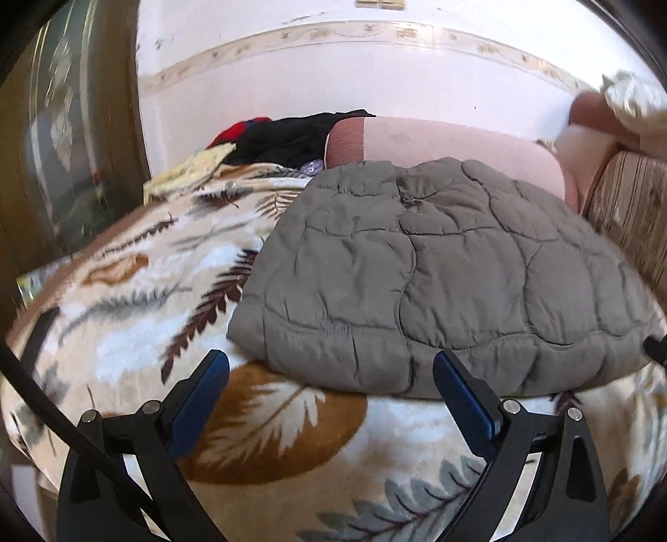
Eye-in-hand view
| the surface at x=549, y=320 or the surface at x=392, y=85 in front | surface at x=549, y=320 |
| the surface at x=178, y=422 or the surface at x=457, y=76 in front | surface at x=178, y=422 |
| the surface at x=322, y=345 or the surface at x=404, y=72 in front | surface at x=322, y=345 |
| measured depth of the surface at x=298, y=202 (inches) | 11 |
